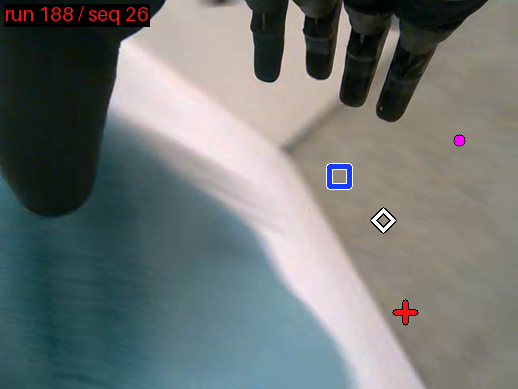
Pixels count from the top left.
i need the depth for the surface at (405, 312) Approximately 58.1 cm
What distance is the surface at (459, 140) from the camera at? Approximately 62.1 cm
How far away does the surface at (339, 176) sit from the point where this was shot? Approximately 76.6 cm
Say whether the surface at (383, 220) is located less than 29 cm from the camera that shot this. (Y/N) N
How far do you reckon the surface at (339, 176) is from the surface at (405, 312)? Approximately 32.7 cm
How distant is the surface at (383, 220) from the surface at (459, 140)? Approximately 21.2 cm
